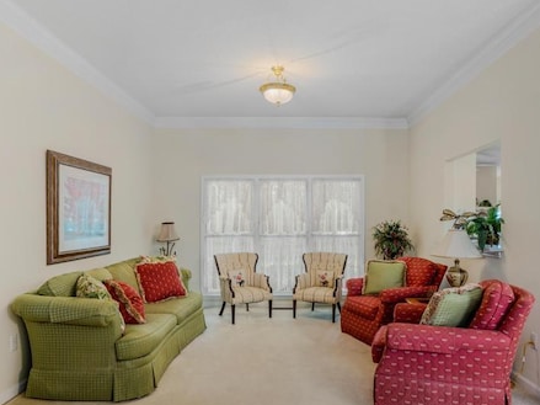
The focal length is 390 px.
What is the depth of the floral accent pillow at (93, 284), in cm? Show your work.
Endpoints: (74, 295), (110, 295)
Real size ≈ 30.8 cm
Size in pixels = 110 - 74 = 36 px
Distance = focal length * real size / size in pixels = 390 * 30.8 / 36 = 333.7 cm
